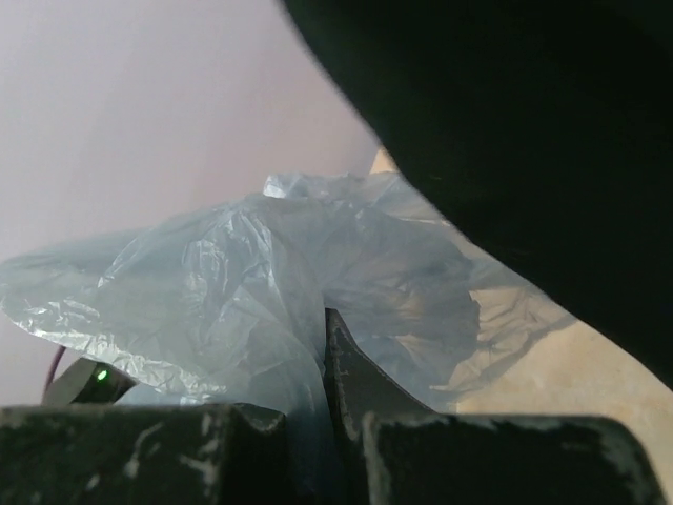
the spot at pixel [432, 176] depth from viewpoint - 113 mm.
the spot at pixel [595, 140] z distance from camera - 104 mm.
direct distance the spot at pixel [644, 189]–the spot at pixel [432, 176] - 52 mm.
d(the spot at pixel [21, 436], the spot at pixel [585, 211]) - 120 mm.
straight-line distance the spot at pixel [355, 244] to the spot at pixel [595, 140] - 79 mm.
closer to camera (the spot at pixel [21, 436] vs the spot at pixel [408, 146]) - The spot at pixel [21, 436].
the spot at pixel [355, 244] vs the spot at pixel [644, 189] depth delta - 47 mm.
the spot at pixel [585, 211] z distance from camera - 114 mm.
